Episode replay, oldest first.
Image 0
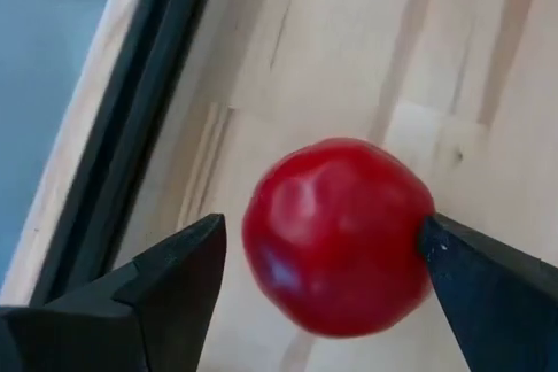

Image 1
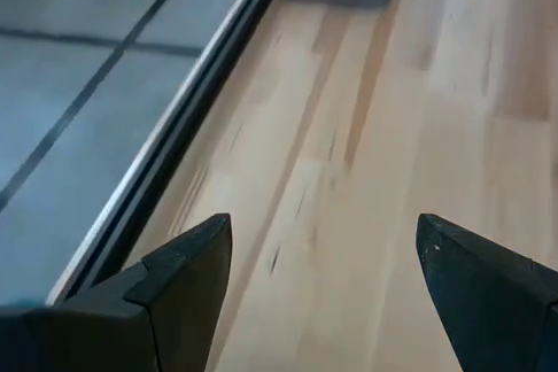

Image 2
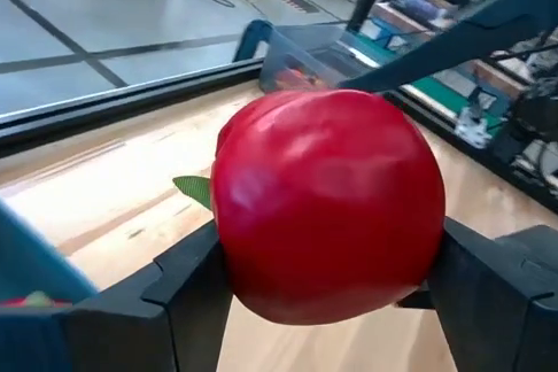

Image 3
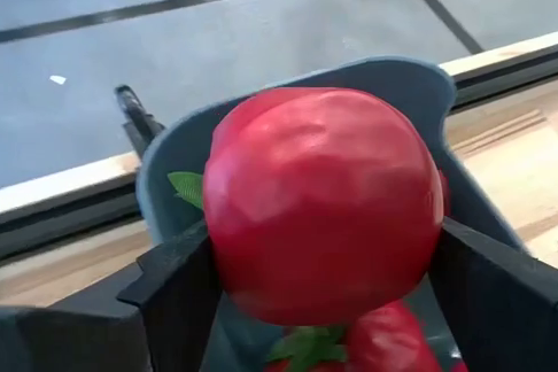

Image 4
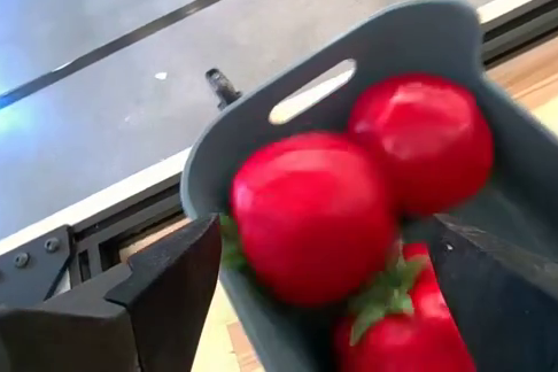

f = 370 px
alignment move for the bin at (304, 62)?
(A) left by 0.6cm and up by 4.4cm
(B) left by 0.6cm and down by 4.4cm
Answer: A
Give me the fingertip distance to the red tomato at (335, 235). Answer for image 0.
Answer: 0.5cm
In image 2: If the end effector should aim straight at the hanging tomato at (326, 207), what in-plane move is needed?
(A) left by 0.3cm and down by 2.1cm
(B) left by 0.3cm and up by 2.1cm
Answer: B
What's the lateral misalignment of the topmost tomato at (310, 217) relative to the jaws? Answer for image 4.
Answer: left by 0.5cm
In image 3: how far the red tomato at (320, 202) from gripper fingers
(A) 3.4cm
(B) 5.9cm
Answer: A
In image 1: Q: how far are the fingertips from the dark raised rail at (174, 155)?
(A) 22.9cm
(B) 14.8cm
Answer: A
